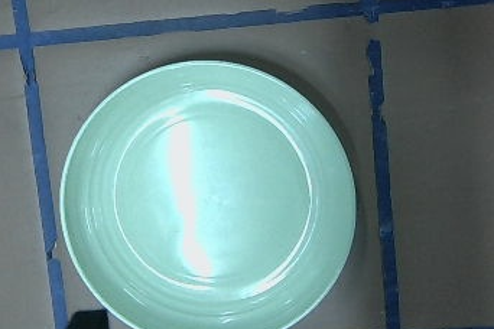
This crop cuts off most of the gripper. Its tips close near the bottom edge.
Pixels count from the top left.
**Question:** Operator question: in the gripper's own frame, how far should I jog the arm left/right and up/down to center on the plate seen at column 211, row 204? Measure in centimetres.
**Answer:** 4.5 centimetres to the left and 6.3 centimetres down

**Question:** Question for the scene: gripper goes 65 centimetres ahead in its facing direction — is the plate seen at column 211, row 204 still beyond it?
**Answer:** no

